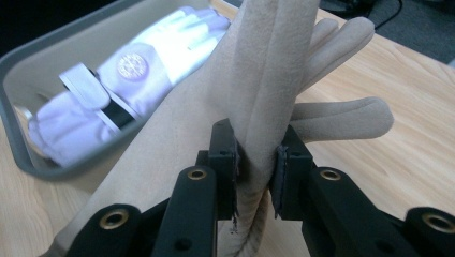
Question: how wide the round badge is?
Answer: 2.8 cm wide.

Question: Find the real distance, not the image one, between the round badge seen at (131, 64) and the beige glove seen at (264, 65).
Answer: It comes to 18.4 cm.

